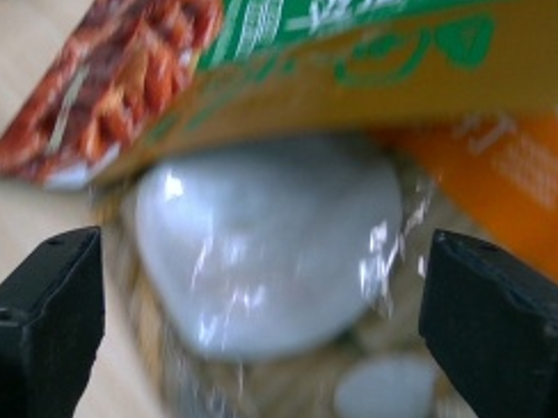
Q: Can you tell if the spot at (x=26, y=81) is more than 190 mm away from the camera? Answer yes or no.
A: yes
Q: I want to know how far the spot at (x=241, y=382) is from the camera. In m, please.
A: 0.130
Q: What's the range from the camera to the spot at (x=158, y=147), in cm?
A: 16.8
